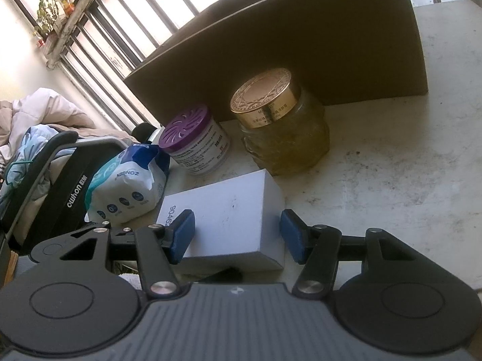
Operator: Is the gold lid near [266, 97] narrow enough for the jaws at an opening of 7 cm?
Robot: Yes
Operator: The brown cardboard box near [344, 31]: which way does the small white box near [238, 211] have to move to get there, right or left?
Robot: Right
Operator: The gold lid near [266, 97] doesn't move. Which way, right or left, does the brown cardboard box near [344, 31] need to travel in the image to reach it?
Robot: Left
Operator: Would getting the purple-lidded tub near [193, 138] to the small white box near [238, 211] involve moving it closer to the camera or farther from the camera?
Robot: Closer
Operator: Which way, left or right, should the brown cardboard box near [344, 31] be dragged across the image to reach the purple-lidded tub near [193, 138]?
Robot: Left
Operator: The purple-lidded tub near [193, 138] stays put; to reach it, must the brown cardboard box near [344, 31] move farther from the camera or closer to it?
Robot: Farther
